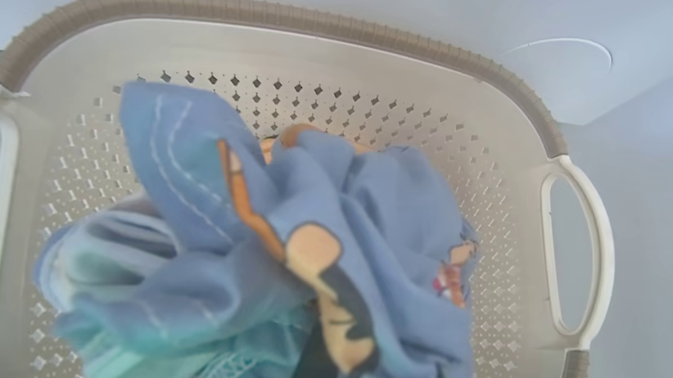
(1) Which has the larger distance to the camera, pixel (320, 369) or pixel (477, 141)?
Solution: It would be pixel (477, 141).
(2) depth from camera for pixel (42, 218)
Measure in inches. Round it.
Solution: 8 inches or so.
(3) Find the depth of pixel (81, 186). Measure in inches. Round it.
Solution: It's 9 inches away.
(4) Give me the range from the camera to pixel (639, 312). Measure in inches. Round it.
Solution: The depth is 14 inches.
(5) Find the depth of pixel (390, 304). Measure in inches. Round it.
Solution: Around 3 inches.
(6) i need the depth for pixel (671, 264)
Measure in inches. Round it.
Solution: The camera is 16 inches from pixel (671, 264).
(7) If I drew a straight line from pixel (320, 369) to pixel (81, 186), how long would it be in inches? Round it.
Solution: I'd say 8 inches.
(8) Next, the distance between pixel (390, 304) and pixel (671, 264). Measure in inches. Round it.
Solution: 19 inches
